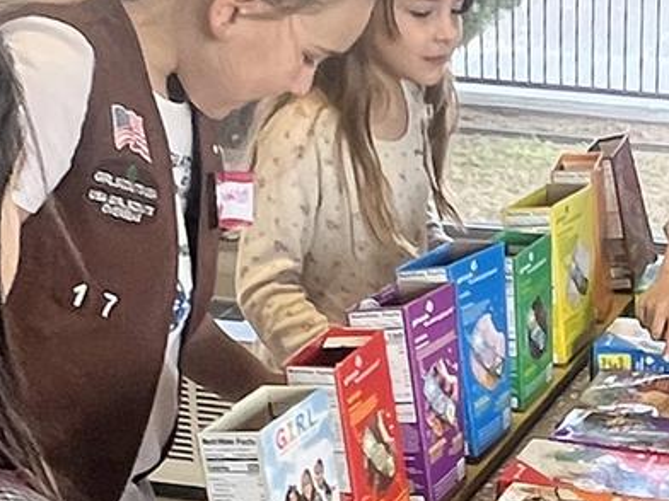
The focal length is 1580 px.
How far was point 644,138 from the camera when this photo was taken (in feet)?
11.0

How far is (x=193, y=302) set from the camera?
1666 mm

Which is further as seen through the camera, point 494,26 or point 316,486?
point 494,26

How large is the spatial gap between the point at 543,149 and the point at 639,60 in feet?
0.90

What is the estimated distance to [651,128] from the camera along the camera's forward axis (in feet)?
11.0

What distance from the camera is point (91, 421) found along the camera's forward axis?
1.53 m

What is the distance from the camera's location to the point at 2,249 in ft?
2.75

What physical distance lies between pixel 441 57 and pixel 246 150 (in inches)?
11.2

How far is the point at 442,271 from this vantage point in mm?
1377

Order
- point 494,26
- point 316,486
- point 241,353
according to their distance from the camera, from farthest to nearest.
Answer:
1. point 494,26
2. point 241,353
3. point 316,486

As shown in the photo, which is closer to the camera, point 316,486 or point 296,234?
point 316,486

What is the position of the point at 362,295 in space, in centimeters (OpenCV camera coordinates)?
(4, 6, 199)

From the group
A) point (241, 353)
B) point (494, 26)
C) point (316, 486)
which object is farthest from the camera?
point (494, 26)

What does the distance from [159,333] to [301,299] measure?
40 cm

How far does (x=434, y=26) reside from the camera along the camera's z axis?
206 cm

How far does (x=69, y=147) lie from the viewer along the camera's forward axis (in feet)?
4.72

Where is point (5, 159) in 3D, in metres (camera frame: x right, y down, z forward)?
(-0.16, -0.05, 0.78)

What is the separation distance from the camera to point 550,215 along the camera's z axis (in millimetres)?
1589

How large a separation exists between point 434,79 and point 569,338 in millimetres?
564

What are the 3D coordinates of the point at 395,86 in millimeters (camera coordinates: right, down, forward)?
(81, -220, 2110)

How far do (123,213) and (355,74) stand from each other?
0.64 m

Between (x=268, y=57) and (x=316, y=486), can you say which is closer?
(x=316, y=486)

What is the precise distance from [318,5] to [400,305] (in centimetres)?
41
